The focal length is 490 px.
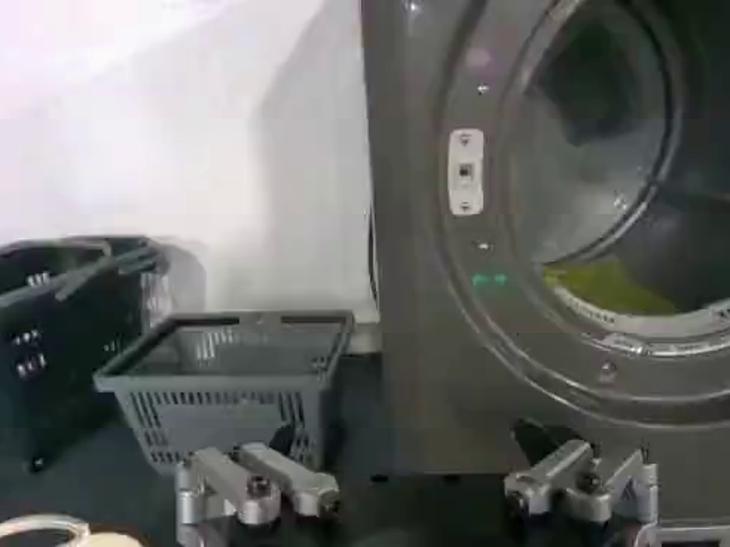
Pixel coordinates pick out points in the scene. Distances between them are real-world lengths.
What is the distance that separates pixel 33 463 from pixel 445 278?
0.038 metres

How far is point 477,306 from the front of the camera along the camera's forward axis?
0.022 metres

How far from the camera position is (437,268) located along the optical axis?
21mm

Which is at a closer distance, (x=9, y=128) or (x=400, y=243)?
(x=400, y=243)

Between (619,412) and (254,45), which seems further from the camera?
(254,45)

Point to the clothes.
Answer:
(607, 281)

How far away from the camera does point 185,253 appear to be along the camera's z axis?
5.5cm

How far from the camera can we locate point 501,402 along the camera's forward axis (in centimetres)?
2.2

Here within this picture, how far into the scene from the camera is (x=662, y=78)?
0.044 metres

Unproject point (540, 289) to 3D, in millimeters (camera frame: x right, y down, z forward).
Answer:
(8, 1, 22)

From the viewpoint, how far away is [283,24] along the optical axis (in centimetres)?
4.7

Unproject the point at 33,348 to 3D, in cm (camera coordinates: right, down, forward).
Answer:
(-2.5, 0.6, 3.8)

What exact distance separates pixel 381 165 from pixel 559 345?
1.2 cm

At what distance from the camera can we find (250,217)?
0.174 feet

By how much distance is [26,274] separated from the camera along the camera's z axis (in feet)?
0.155

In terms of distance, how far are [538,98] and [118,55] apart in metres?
0.042
